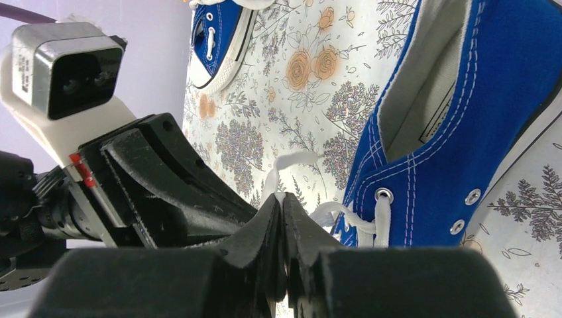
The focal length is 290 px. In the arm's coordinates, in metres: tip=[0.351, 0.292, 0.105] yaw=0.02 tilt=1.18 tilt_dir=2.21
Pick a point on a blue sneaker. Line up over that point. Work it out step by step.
Blue sneaker: pixel (473, 85)
Going straight down, the gripper lands at: (349, 189)
Error right in the picture ≈ 0.077 m
Error up in the picture ≈ 0.047 m
Picture right, in the arm's axes = (cos(yaw), sin(yaw)) = (cos(0.02), sin(0.02)) = (1.000, 0.020)
Picture up, in the arm's axes = (-sin(yaw), cos(yaw)) = (-0.020, 1.000)
Move = error right × picture right + error up × picture up = 0.077 × (1.000, 0.020) + 0.047 × (-0.020, 1.000) = (0.076, 0.049) m
New position = tip + move = (0.351, 0.292) + (0.076, 0.049) = (0.427, 0.341) m
Distance to move = √(0.076² + 0.049²) = 0.090 m
Lined up before the move (within 0.02 m)? 0.090 ≥ 0.02, so no
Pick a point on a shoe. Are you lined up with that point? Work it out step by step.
Shoe: pixel (223, 16)
Going straight down, the gripper lands at: (349, 189)
Error right in the picture ≈ -0.207 m
Error up in the picture ≈ 0.191 m
Picture right, in the arm's axes = (cos(yaw), sin(yaw)) = (cos(0.02), sin(0.02)) = (1.000, 0.020)
Picture up, in the arm's axes = (-sin(yaw), cos(yaw)) = (-0.020, 1.000)
Move = error right × picture right + error up × picture up = -0.207 × (1.000, 0.020) + 0.191 × (-0.020, 1.000) = (-0.211, 0.187) m
New position = tip + move = (0.351, 0.292) + (-0.211, 0.187) = (0.140, 0.479) m
Distance to move = √((-0.211)² + 0.187²) = 0.282 m
Lined up (within 0.02 m)? 0.282 ≥ 0.02, so no
